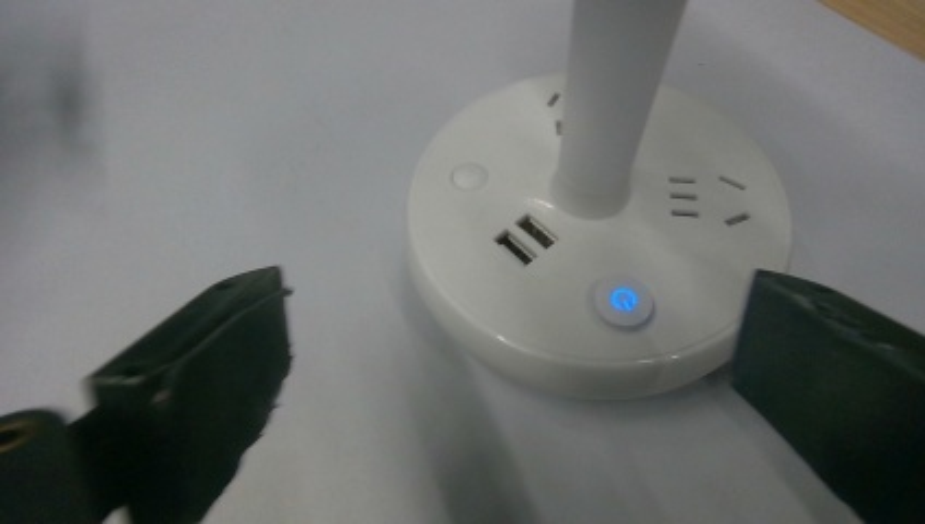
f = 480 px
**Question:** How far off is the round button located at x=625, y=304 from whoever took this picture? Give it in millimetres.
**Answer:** 125 mm

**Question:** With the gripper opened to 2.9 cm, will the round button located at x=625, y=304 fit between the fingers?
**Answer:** Yes

